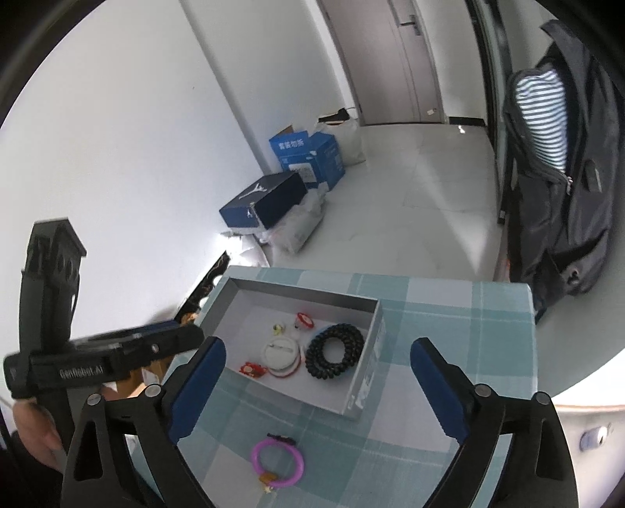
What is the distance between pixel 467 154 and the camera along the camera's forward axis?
1211 mm

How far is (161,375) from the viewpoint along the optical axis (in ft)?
2.099

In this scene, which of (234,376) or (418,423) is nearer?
(418,423)

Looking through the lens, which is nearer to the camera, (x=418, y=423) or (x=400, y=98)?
(x=418, y=423)

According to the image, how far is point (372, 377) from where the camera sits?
20.5cm

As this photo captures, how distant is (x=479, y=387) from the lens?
0.065 meters

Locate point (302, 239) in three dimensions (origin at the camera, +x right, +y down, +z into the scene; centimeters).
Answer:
(-7.3, -13.5, 101.8)

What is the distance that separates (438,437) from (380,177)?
1337 millimetres

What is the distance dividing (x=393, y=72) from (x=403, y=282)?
7.368ft

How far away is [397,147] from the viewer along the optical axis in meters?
1.518

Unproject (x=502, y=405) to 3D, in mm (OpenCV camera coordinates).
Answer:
(61, 45, 53)

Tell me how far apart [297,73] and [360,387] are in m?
1.888

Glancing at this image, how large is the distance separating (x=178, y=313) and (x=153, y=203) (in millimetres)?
488

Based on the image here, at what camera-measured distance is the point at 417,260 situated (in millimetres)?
824

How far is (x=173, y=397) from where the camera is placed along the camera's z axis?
61 mm

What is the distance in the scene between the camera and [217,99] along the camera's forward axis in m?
0.878

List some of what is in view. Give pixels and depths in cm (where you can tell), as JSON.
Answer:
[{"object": "black coil bracelet", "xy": [318, 364]}, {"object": "white round badge", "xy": [280, 352], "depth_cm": 25.4}, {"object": "charm", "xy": [256, 461], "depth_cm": 17.3}, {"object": "open grey box", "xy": [363, 395], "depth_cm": 18.6}]

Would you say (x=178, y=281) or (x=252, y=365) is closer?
(x=252, y=365)
